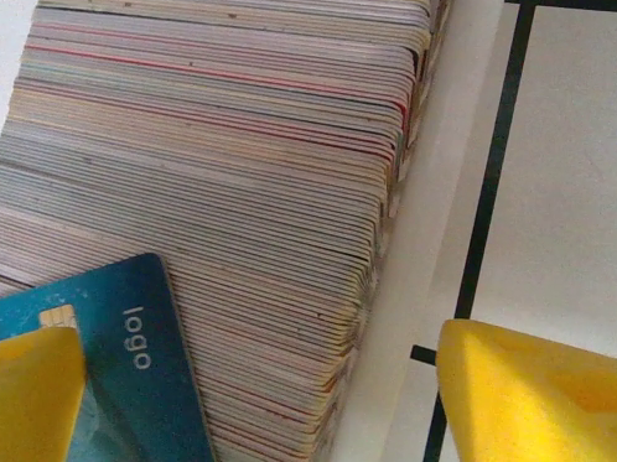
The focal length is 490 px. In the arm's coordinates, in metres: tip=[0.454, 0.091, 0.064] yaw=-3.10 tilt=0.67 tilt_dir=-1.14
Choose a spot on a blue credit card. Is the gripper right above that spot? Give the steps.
Blue credit card: pixel (140, 413)
Where the gripper would land: (257, 350)
Error right in the picture ≈ -0.021 m
Error up in the picture ≈ -0.010 m
Picture right, in the arm's axes = (cos(yaw), sin(yaw)) = (cos(-3.10), sin(-3.10)) = (-0.999, -0.042)
Picture up, in the arm's axes = (-sin(yaw), cos(yaw)) = (0.042, -0.999)
Move = error right × picture right + error up × picture up = -0.021 × (-0.999, -0.042) + (-0.010) × (0.042, -0.999) = (0.021, 0.011) m
New position = tip + move = (0.454, 0.091) + (0.021, 0.011) = (0.475, 0.102) m
Distance to move = √(0.021² + 0.011²) = 0.024 m
Lined up (within 0.02 m)? 0.024 ≥ 0.02, so no
